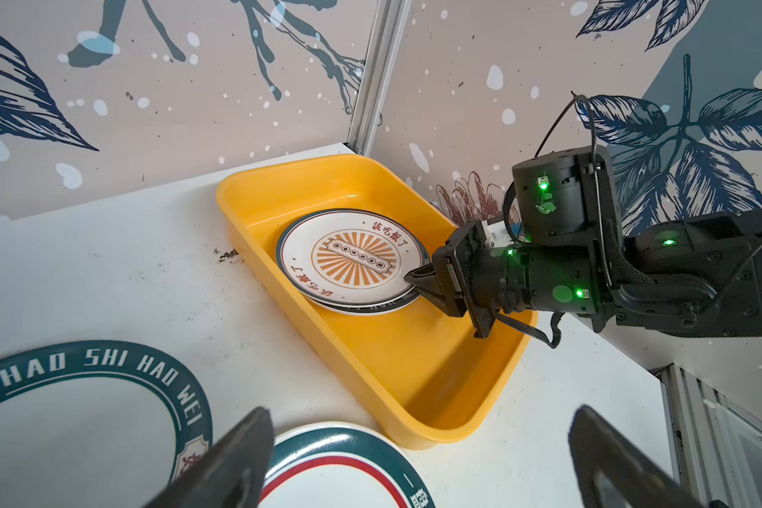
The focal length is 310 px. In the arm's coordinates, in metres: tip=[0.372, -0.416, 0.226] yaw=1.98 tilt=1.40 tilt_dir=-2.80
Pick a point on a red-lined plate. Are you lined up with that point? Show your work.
Red-lined plate: at (333, 480)
Going straight down, the gripper lands: below the image
Offset right in the image ~ 0.004 m
Offset up in the image ~ 0.046 m
Image right, in the arm's axes = (cos(yaw), sin(yaw)) = (cos(1.98), sin(1.98)) = (-0.398, 0.917)
Image up, in the arm's axes = (-sin(yaw), cos(yaw)) = (-0.917, -0.398)
Move = offset right * image right + offset up * image up = 0.004 * (-0.398, 0.917) + 0.046 * (-0.917, -0.398) = (-0.044, -0.015) m
New position = tip + move = (0.372, -0.416) + (-0.044, -0.015) = (0.328, -0.431) m
Length of the move = sqrt((-0.044)**2 + (-0.015)**2) = 0.046 m
Lined up (within 0.02 m)? 0.046 >= 0.02, so no
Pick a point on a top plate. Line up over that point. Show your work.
Top plate: at (353, 255)
Going straight down, the gripper lands: below the image
Offset right in the image ~ -0.022 m
Offset up in the image ~ 0.268 m
Image right, in the arm's axes = (cos(yaw), sin(yaw)) = (cos(1.98), sin(1.98)) = (-0.398, 0.917)
Image up, in the arm's axes = (-sin(yaw), cos(yaw)) = (-0.917, -0.398)
Move = offset right * image right + offset up * image up = -0.022 * (-0.398, 0.917) + 0.268 * (-0.917, -0.398) = (-0.237, -0.127) m
New position = tip + move = (0.372, -0.416) + (-0.237, -0.127) = (0.135, -0.543) m
Length of the move = sqrt((-0.237)**2 + (-0.127)**2) = 0.269 m
Lined up before moving (within 0.02 m)? 0.269 >= 0.02, so no
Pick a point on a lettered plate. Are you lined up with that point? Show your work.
Lettered plate: at (76, 418)
Going straight down, the gripper lands: below the image
Offset right in the image ~ -0.180 m
Offset up in the image ~ 0.062 m
Image right, in the arm's axes = (cos(yaw), sin(yaw)) = (cos(1.98), sin(1.98)) = (-0.398, 0.917)
Image up, in the arm's axes = (-sin(yaw), cos(yaw)) = (-0.917, -0.398)
Move = offset right * image right + offset up * image up = -0.180 * (-0.398, 0.917) + 0.062 * (-0.917, -0.398) = (0.015, -0.190) m
New position = tip + move = (0.372, -0.416) + (0.015, -0.190) = (0.387, -0.606) m
Length of the move = sqrt(0.015**2 + (-0.190)**2) = 0.191 m
Lined up (within 0.02 m)? 0.191 >= 0.02, so no
